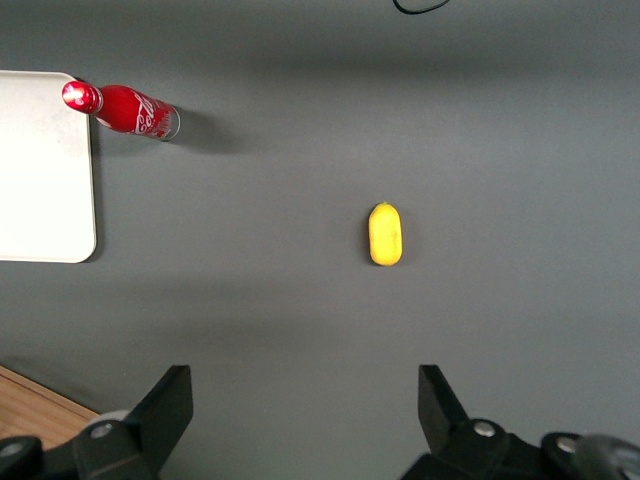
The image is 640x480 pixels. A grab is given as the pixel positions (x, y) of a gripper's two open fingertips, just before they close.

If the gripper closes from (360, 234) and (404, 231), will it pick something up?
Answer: Yes

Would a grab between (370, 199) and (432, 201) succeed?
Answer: No

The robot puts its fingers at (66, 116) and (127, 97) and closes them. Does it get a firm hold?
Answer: Yes

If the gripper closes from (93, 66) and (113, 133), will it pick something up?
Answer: Yes

